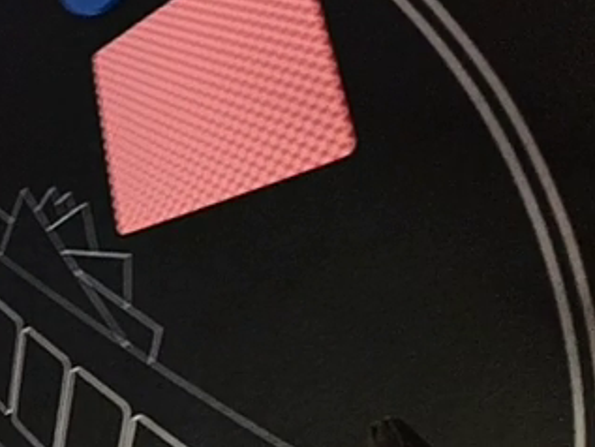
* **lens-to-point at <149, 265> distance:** 194 millimeters
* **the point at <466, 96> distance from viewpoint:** 134 millimeters
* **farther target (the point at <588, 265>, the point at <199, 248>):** the point at <199, 248>
